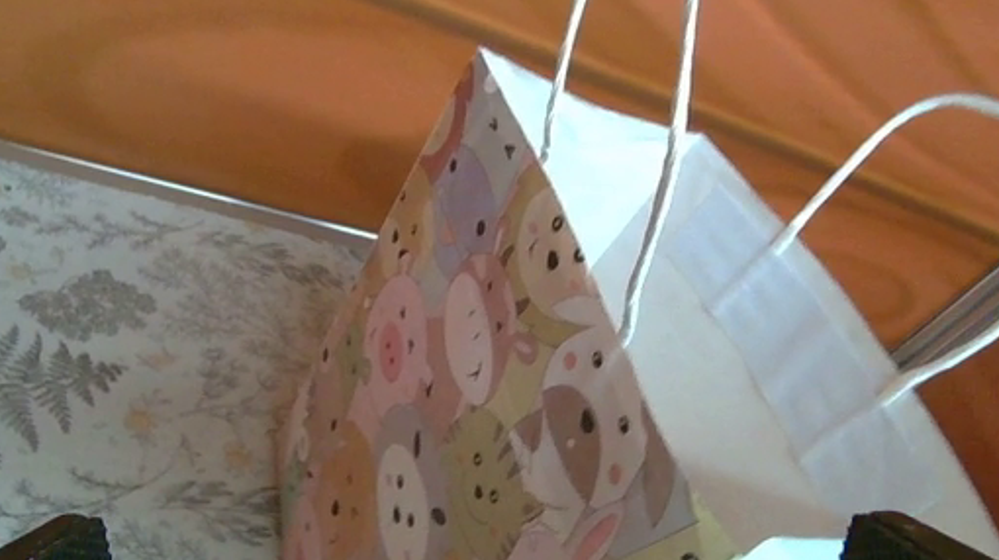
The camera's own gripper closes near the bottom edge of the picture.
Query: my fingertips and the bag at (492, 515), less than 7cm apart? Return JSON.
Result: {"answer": false}
